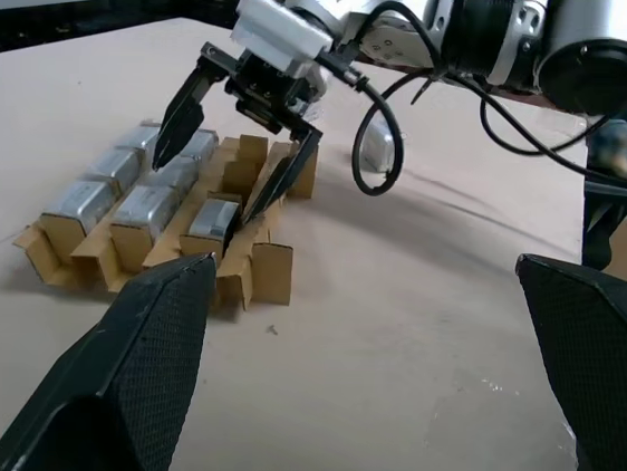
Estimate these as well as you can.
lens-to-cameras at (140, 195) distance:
28.7 cm.
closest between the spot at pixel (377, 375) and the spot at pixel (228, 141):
The spot at pixel (377, 375).
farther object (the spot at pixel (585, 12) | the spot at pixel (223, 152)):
The spot at pixel (223, 152).
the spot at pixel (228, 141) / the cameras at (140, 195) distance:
12.3 cm.
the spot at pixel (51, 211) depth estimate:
27.2 cm.
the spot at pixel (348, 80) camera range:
25.5 cm.
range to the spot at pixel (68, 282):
28.4 cm.
